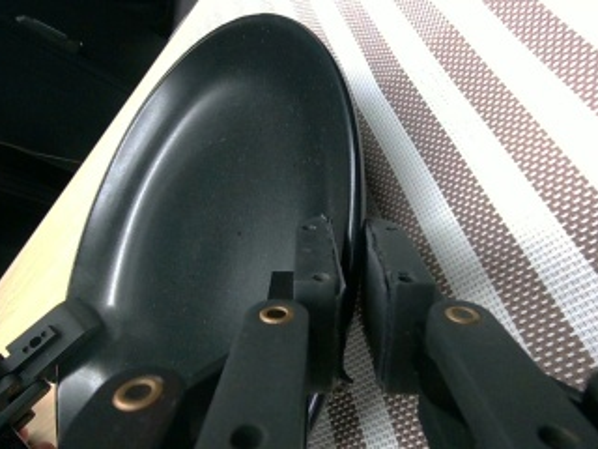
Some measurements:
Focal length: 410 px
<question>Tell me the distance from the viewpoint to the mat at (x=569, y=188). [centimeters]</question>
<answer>The camera is 10.5 cm from the mat at (x=569, y=188).</answer>
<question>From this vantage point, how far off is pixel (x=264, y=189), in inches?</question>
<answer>The camera is 7.3 in from pixel (x=264, y=189).</answer>
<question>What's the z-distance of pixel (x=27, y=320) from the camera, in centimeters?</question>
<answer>Close to 44.5 cm.</answer>
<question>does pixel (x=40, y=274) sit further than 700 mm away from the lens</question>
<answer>no</answer>
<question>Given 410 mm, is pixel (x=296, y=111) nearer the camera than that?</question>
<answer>yes</answer>
